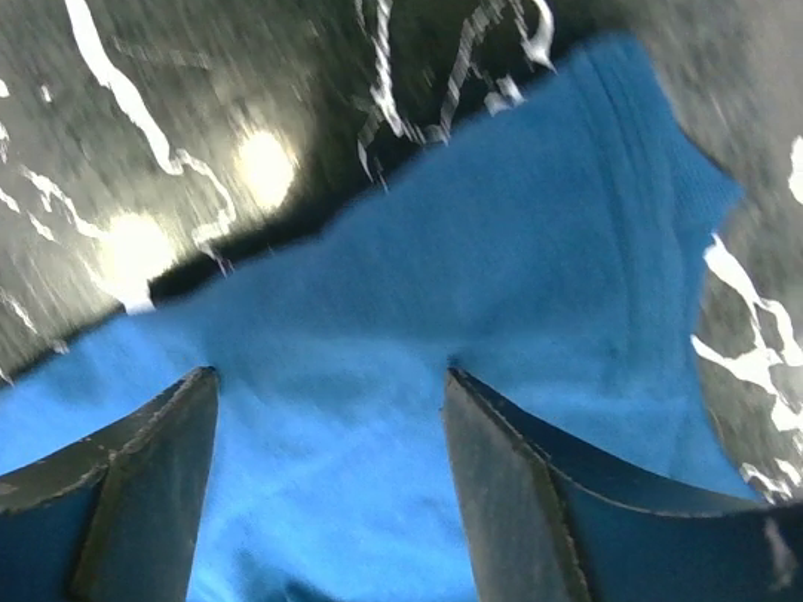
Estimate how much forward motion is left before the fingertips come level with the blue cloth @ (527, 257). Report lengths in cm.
1.1 cm.
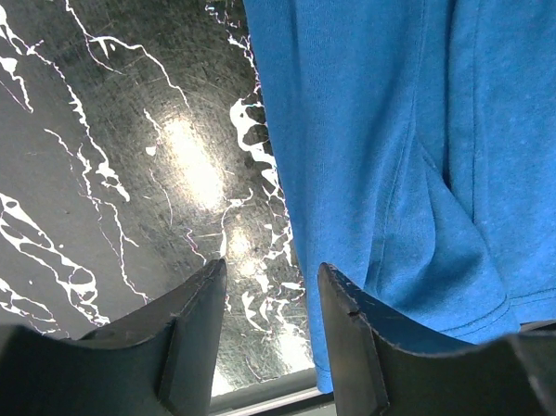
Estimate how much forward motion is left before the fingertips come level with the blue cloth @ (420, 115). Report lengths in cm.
9.6 cm.
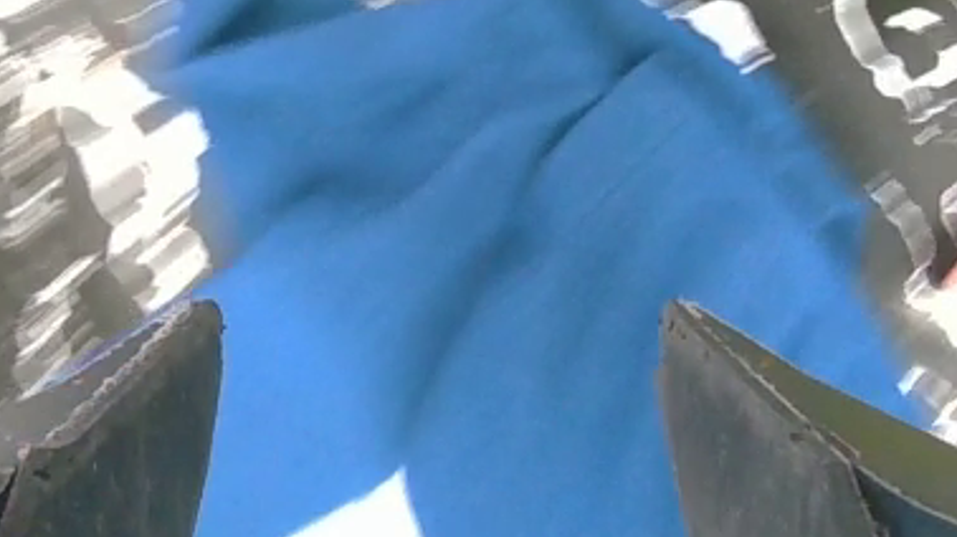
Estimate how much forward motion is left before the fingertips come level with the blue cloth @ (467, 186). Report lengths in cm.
15.2 cm.
